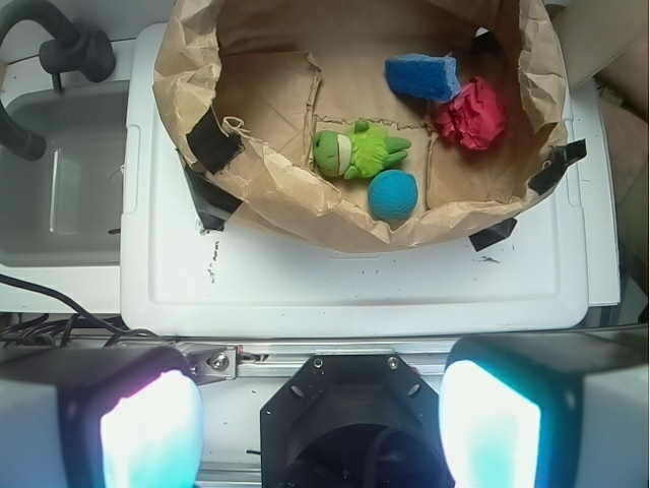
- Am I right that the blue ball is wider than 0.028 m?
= yep
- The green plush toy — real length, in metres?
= 0.07
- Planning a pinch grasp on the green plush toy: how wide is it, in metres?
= 0.05
